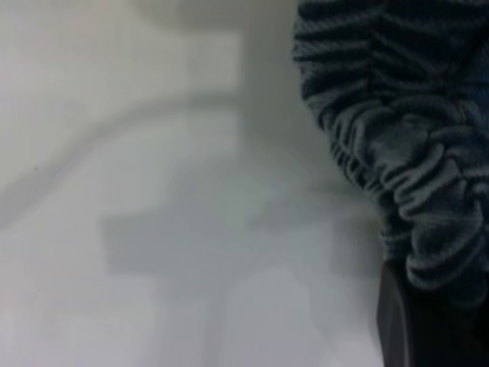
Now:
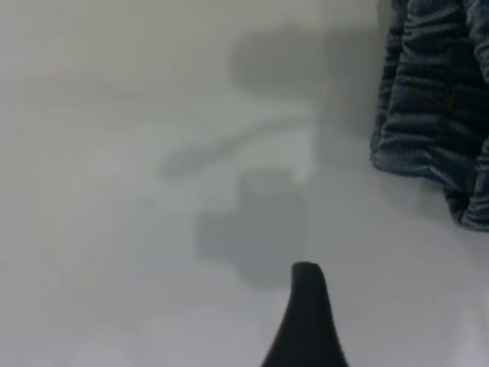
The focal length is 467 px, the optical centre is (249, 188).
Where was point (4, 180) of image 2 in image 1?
out of view
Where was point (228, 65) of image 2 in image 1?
out of view
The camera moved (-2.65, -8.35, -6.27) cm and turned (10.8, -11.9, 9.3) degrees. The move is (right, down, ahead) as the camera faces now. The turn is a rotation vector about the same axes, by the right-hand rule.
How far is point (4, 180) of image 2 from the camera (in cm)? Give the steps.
In image 1: out of view, so can't triangulate
Depth by eye ~ 19.2 cm
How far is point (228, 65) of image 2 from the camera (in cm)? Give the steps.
In image 1: out of view, so can't triangulate
Depth by eye ~ 18.2 cm
